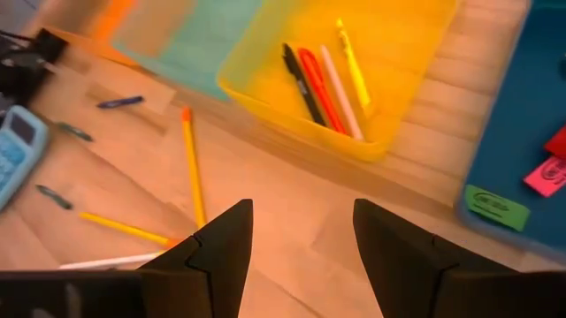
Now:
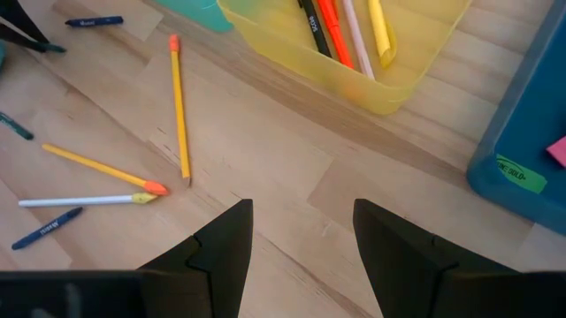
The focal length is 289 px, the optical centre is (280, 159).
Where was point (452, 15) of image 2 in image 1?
[422, 67]
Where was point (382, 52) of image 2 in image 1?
[364, 104]
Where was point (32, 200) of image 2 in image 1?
[71, 264]
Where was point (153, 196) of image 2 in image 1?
hidden
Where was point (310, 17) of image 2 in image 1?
[299, 81]
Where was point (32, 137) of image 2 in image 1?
[71, 207]
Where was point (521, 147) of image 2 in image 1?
[500, 180]
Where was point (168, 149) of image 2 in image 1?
[185, 208]
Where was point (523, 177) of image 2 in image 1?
[506, 208]
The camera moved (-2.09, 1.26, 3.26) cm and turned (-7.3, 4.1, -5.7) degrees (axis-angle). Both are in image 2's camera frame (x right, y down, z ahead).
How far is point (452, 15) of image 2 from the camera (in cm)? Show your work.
In image 1: (422, 67)
Lens distortion: small
Corrected for the turn = (422, 67) rotated by (7.3, -4.1, 5.7) degrees = (413, 43)
Disparity in x = 413 - 452 = -39 px
Pixels from centre = 413 - 280 = 133 px
Depth = (focal length * move right - pixels from centre * move ahead) / disparity = (289 * (-2.09) - 133 * 3.26) / (-39) = (-604.01 - 433.58) / (-39) = -1037.59 / (-39) = 26.6 cm
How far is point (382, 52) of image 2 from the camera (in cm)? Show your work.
In image 1: (364, 104)
Lens distortion: small
Corrected for the turn = (364, 104) rotated by (7.3, -4.1, 5.7) degrees = (351, 74)
Disparity in x = 351 - 382 = -31 px
Pixels from centre = 351 - 280 = 71 px
Depth = (focal length * move right - pixels from centre * move ahead) / disparity = (289 * (-2.09) - 71 * 3.26) / (-31) = (-604.01 - 231.46) / (-31) = -835.47 / (-31) = 27.0 cm
